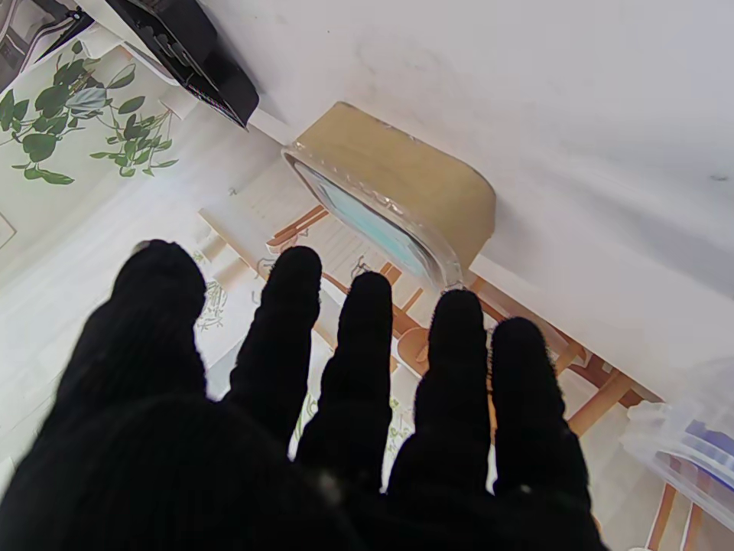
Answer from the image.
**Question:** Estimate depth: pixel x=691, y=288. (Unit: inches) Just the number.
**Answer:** 8.5

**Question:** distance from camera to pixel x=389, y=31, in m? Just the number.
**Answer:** 0.200

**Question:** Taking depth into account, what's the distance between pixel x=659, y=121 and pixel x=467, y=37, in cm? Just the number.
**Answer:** 7.7

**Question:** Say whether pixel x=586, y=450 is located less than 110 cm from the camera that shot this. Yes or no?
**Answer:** Yes

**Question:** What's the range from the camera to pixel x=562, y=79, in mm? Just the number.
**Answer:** 161

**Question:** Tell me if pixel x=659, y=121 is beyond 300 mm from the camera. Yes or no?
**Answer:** No

